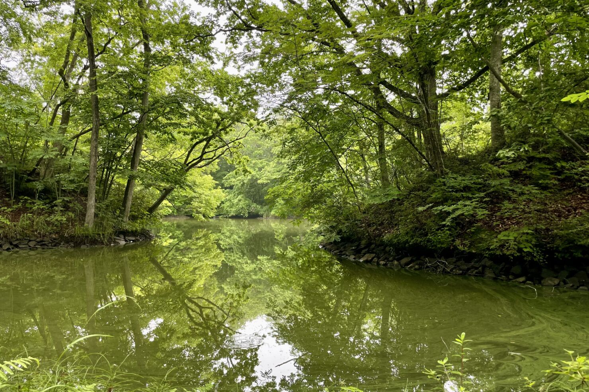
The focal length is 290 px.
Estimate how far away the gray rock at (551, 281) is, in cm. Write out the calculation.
Edge pixels: (541, 281), (559, 282)
Actual size ≈ 27.7 cm
Apparent size = √((559 − 541)² + (282 − 281)²) = 18 px
Depth = focal length × actual size / apparent size = 290 × 27.7 / 18 = 446.3 cm
